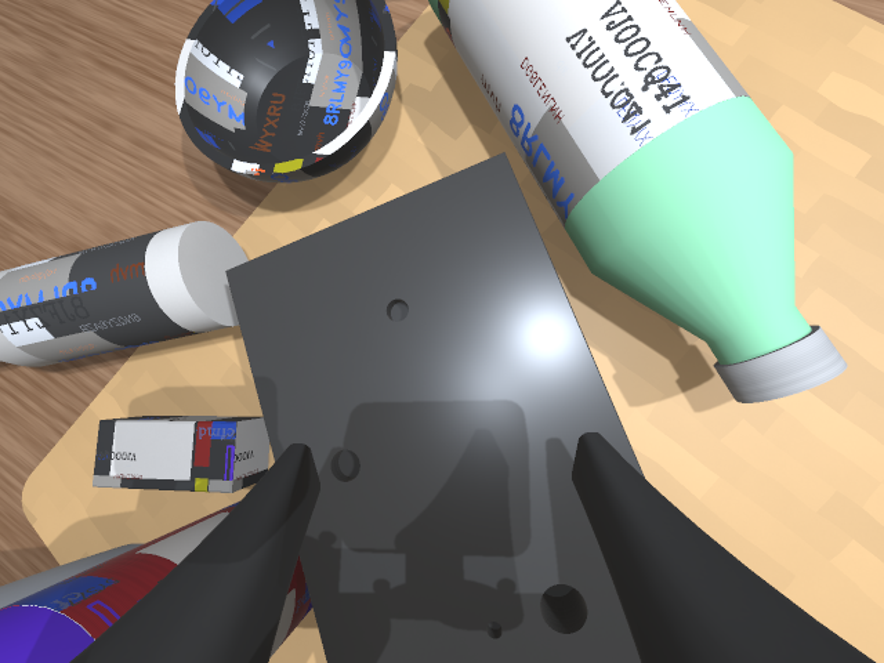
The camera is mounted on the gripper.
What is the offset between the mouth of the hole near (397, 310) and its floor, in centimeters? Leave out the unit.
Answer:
0.6
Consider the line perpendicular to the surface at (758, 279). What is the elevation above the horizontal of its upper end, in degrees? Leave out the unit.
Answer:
63
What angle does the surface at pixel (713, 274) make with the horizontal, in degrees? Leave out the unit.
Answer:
39
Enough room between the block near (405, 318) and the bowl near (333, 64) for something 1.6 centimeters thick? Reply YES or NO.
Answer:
YES
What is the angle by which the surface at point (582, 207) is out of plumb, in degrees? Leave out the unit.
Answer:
22
